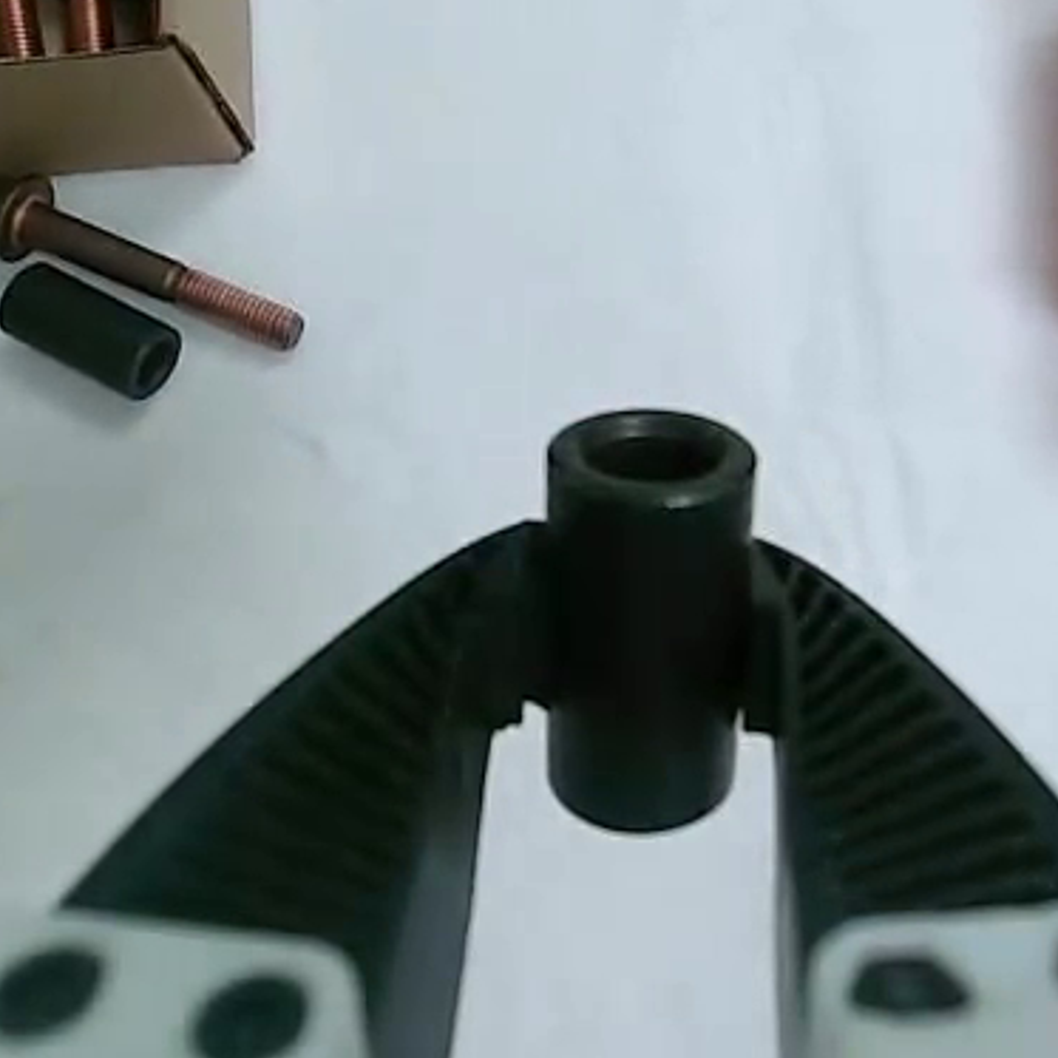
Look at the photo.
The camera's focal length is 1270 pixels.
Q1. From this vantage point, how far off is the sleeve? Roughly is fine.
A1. 0.13m

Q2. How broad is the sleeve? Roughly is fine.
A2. 0.02m

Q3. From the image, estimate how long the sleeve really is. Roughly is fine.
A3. 0.05m

